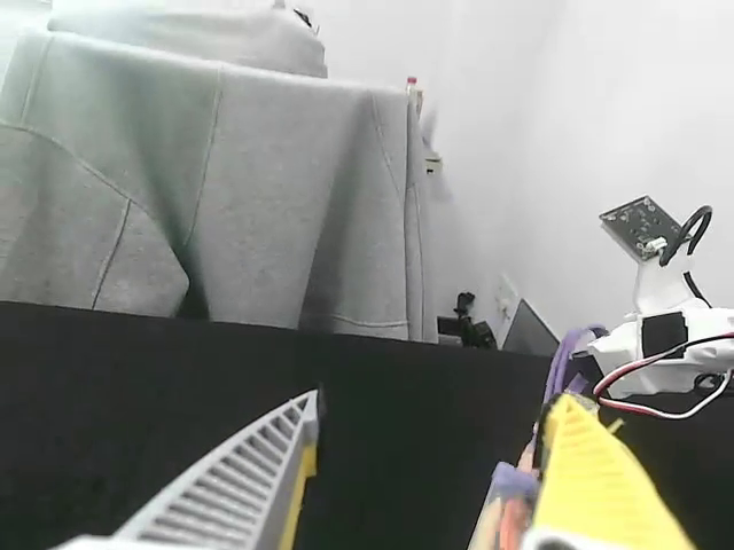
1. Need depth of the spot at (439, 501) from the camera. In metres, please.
About 0.374 metres.
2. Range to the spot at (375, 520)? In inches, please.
13.9 inches from the camera.
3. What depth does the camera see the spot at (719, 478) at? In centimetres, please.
I'd estimate 40.9 centimetres.
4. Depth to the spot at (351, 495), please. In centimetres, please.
37.0 centimetres or so.
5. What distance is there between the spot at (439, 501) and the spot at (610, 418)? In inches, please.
Somewhere around 7.6 inches.
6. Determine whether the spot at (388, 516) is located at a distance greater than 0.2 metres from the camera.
yes
